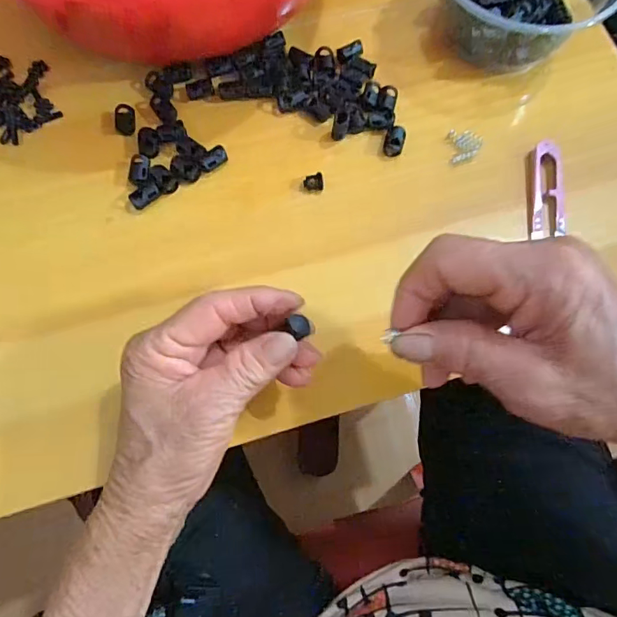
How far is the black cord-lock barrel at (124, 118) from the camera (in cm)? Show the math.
Endpoints: (124, 103), (124, 136)
Actual span: about 2.3 cm
Span in pixels = 136 - 103 = 33 px
Focal length: about 450 px
Depth = focal length * actual span / span in pixels = 450 * 2.3 / 33 = 31.4 cm
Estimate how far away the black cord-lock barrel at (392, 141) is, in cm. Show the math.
Endpoints: (398, 125), (390, 157)
Actual span: about 2.4 cm
Span in pixels = sqrt((398 - 390)^2 + (157 - 125)^2) = 33 px
Depth = focal length * actual span / span in pixels = 450 * 2.4 / 33 = 32.7 cm
